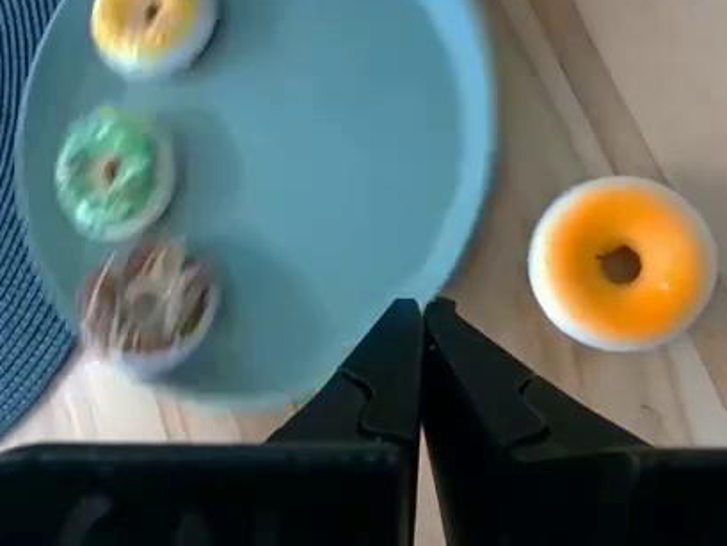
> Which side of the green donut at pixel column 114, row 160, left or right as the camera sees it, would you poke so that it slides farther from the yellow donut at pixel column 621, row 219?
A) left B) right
B
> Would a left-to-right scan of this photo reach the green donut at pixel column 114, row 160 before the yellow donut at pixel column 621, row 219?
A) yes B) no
A
